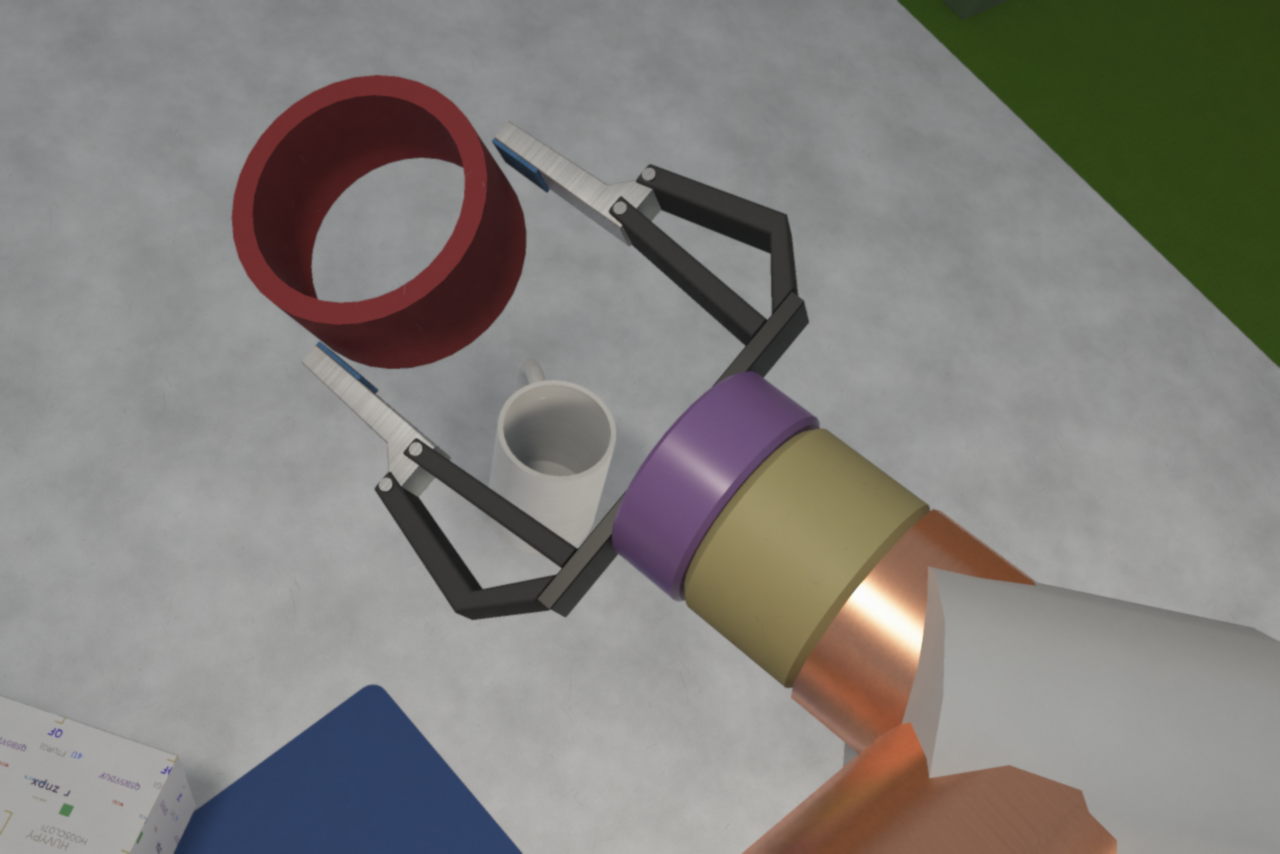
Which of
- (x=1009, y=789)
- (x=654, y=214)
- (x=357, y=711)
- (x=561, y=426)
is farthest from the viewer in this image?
(x=561, y=426)

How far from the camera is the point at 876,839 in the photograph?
1.087ft

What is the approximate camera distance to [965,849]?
33.1cm

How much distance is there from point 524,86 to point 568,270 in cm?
17.4

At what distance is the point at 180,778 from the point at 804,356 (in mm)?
478

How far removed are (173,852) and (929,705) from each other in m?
0.476

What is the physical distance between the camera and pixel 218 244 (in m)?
0.898

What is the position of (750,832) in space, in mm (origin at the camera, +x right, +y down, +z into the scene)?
(60, 220, 746)

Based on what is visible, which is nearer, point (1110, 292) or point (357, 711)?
point (357, 711)

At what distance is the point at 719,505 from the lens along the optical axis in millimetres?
400

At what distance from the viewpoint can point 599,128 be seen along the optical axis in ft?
3.314

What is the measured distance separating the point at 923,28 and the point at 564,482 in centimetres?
59.3

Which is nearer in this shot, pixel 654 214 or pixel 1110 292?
pixel 654 214

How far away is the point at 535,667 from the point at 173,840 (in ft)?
0.683

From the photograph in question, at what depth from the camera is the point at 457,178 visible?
37.88 inches

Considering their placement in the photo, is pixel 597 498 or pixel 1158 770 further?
pixel 597 498

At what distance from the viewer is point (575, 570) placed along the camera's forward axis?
0.429 metres

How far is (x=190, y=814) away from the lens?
0.700 metres

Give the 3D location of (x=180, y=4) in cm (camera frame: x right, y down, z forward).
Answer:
(-33.7, -31.0, 100.9)

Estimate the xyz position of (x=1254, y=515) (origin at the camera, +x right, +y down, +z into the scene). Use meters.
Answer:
(0.409, 0.059, 0.917)

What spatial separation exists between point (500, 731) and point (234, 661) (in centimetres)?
15.0

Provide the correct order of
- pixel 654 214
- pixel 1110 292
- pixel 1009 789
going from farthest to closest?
pixel 1110 292, pixel 654 214, pixel 1009 789

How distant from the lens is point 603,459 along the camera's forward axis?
75.4 cm
